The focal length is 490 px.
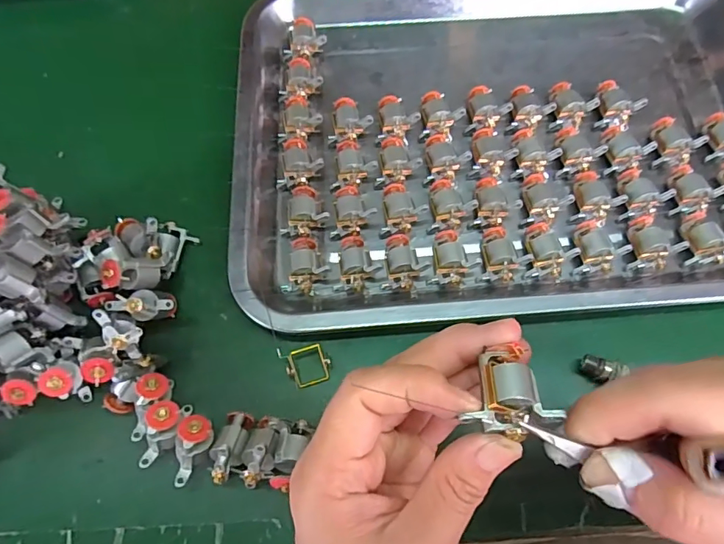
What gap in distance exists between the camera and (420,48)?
365 mm

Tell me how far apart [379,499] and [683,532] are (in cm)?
9.4

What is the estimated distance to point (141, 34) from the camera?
16.67 inches

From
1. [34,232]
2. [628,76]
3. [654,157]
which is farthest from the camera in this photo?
[628,76]

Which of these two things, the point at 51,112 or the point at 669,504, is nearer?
the point at 669,504

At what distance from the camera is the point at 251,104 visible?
337 millimetres

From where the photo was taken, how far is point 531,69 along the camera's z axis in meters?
0.347

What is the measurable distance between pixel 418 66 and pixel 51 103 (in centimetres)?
27.9

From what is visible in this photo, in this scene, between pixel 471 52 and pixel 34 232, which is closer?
pixel 34 232

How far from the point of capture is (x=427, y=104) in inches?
12.87

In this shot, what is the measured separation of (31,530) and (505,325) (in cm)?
25.6

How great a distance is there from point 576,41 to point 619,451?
0.320 meters

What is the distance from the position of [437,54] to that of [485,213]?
5.69 inches

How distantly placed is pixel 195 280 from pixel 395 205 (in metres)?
0.128

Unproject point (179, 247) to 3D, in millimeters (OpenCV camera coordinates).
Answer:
(-105, -14, 308)

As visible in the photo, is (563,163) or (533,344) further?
(563,163)

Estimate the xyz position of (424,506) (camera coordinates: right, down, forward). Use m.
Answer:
(0.022, 0.078, 0.158)

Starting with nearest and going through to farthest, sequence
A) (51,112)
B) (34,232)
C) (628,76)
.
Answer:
1. (34,232)
2. (628,76)
3. (51,112)

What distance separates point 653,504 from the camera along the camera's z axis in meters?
0.133

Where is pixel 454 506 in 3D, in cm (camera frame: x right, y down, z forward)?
(3.1, 7.7, 15.5)

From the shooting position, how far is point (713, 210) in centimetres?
28.9

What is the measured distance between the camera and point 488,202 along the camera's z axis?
0.293 meters

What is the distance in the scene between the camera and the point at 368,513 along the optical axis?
0.531ft
